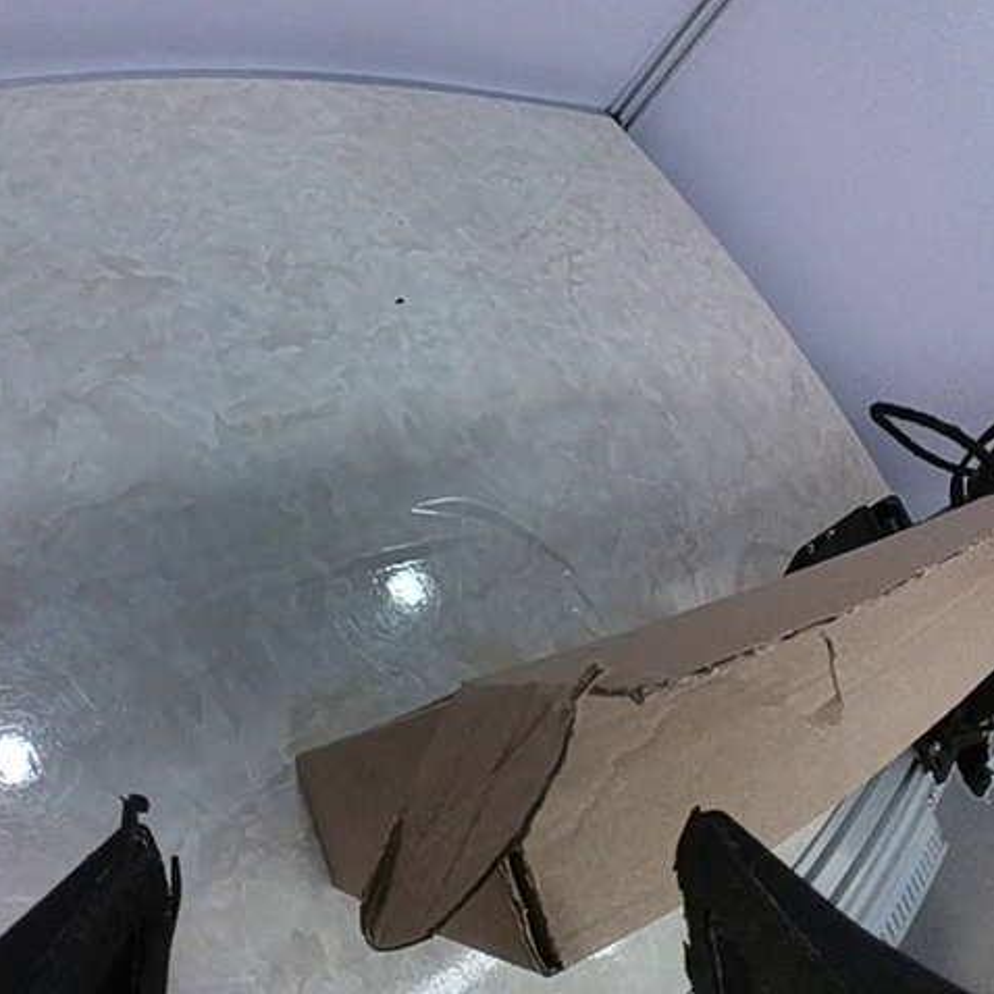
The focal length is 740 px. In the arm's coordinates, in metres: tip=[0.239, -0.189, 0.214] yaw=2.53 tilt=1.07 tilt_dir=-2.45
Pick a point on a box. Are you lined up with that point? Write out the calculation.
Box: pixel (506, 818)
Going straight down, the gripper lands at: (197, 883)
Offset right in the picture ≈ 0.024 m
Offset up in the picture ≈ 0.009 m
Picture right, in the arm's axes = (cos(yaw), sin(yaw)) = (cos(2.53), sin(2.53)) = (-0.819, 0.574)
Picture up, in the arm's axes = (-sin(yaw), cos(yaw)) = (-0.574, -0.819)
Move = offset right · picture right + offset up · picture up = 0.024 · (-0.819, 0.574) + 0.009 · (-0.574, -0.819) = (-0.025, 0.006) m
Target = tip + move = (0.239, -0.189) + (-0.025, 0.006) = (0.214, -0.183) m
Distance to move = √((-0.025)² + 0.006²) = 0.026 m
Lined up (within 0.02 m)? 0.026 ≥ 0.02, so no
